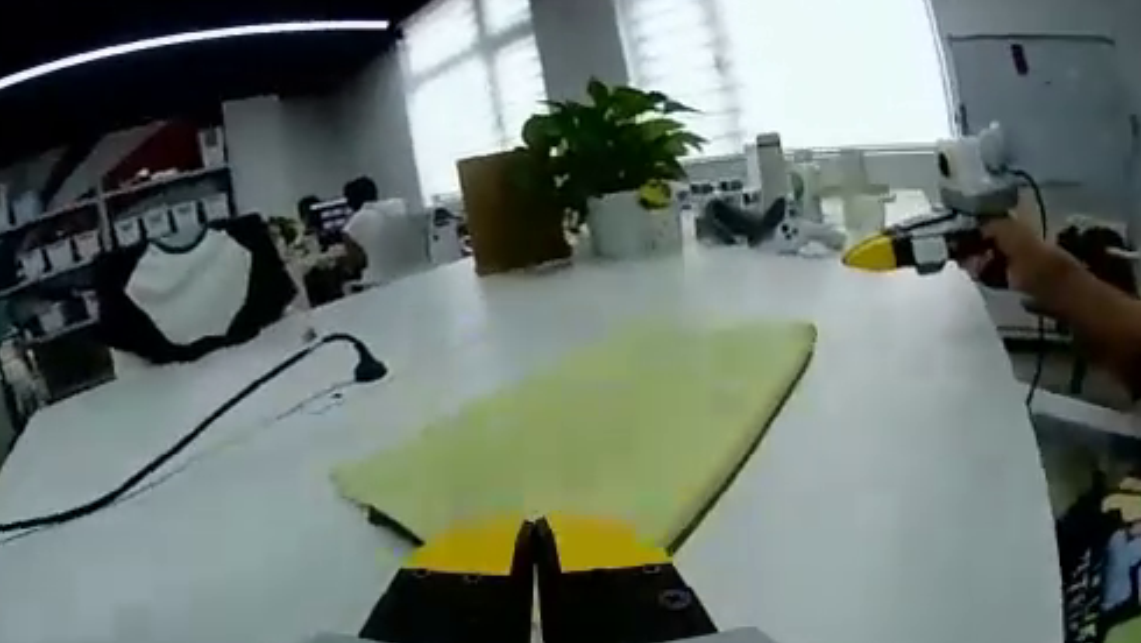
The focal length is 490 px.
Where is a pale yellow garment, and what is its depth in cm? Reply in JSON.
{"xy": [634, 432], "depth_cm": 31.1}
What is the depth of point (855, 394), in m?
0.298
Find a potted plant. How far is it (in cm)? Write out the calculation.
Location: (604, 152)
Endpoints: (577, 101), (676, 219)
Apparent size = sqrt((676 - 577)^2 + (219 - 101)^2) = 154 px
True size: about 31.7 cm
Depth = focal length * true size / apparent size = 490 * 31.7 / 154 = 100.9 cm
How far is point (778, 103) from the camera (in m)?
2.101
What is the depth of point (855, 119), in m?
1.860
